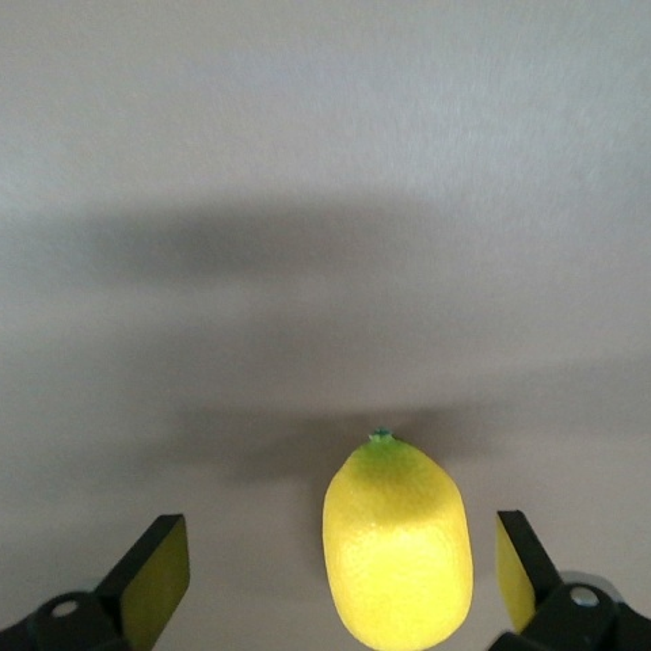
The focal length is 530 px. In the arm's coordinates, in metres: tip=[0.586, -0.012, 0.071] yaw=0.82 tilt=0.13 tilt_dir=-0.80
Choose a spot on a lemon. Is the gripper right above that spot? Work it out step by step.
Lemon: pixel (393, 560)
Where the gripper would land: (352, 423)
Offset right in the image ≈ 0.017 m
Offset up in the image ≈ -0.030 m
Image right, in the arm's axes = (cos(yaw), sin(yaw)) = (cos(0.82), sin(0.82)) = (0.682, 0.731)
Image up, in the arm's axes = (-sin(yaw), cos(yaw)) = (-0.731, 0.682)
Move = offset right · image right + offset up · image up = 0.017 · (0.682, 0.731) + (-0.030) · (-0.731, 0.682) = (0.034, -0.008) m
Goal = tip + move = (0.586, -0.012) + (0.034, -0.008) = (0.620, -0.020) m
Distance to move = √(0.034² + (-0.008)²) = 0.035 m
Lined up (within 0.02 m)? 0.035 ≥ 0.02, so no
